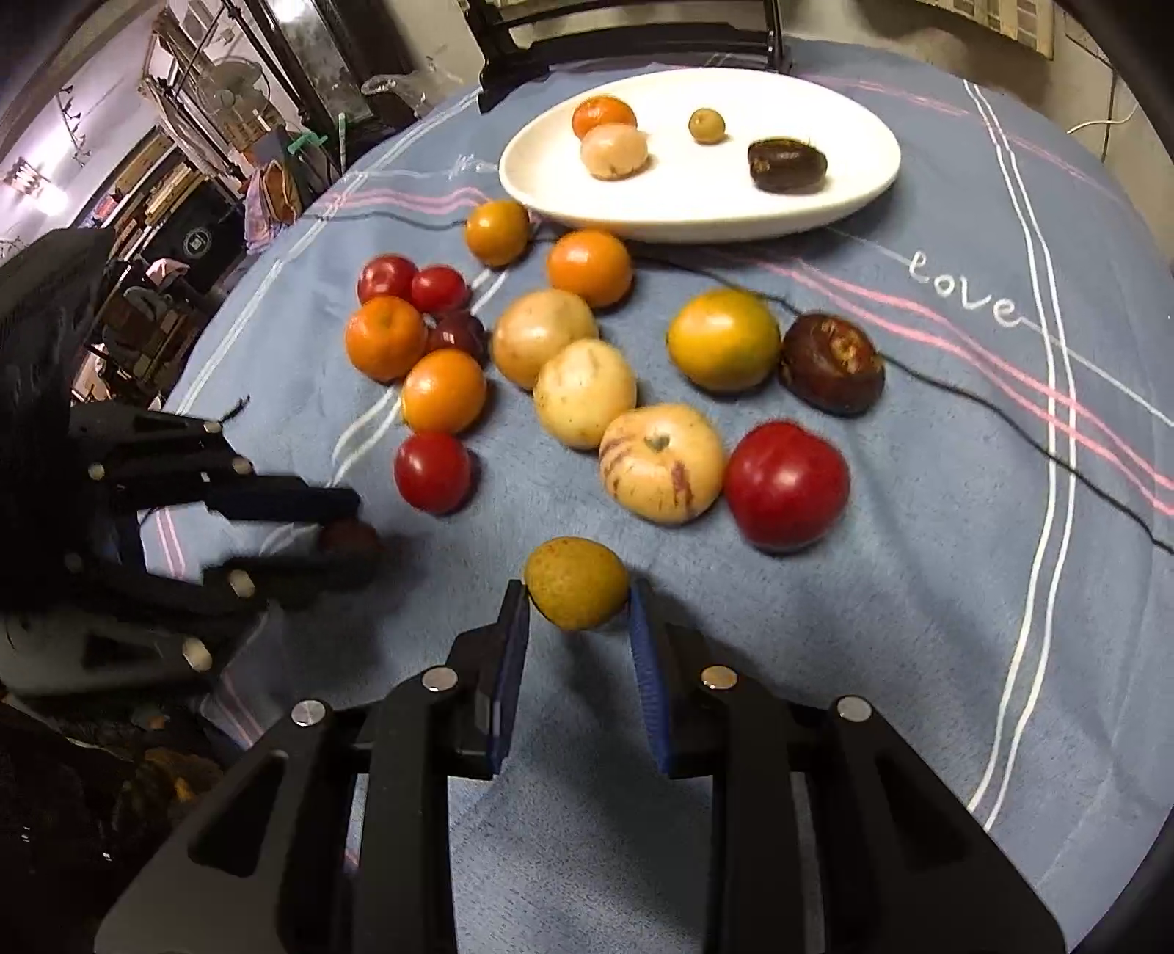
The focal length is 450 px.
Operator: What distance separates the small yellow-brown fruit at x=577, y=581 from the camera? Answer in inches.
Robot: roughly 4.4 inches
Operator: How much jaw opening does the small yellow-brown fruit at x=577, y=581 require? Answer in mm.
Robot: roughly 26 millimeters
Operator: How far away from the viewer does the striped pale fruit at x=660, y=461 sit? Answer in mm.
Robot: roughly 133 millimeters
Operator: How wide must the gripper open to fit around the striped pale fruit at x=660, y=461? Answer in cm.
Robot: roughly 4.0 centimeters
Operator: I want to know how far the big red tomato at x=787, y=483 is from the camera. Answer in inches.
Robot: roughly 4.5 inches
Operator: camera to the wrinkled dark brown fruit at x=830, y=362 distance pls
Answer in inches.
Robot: roughly 5.4 inches
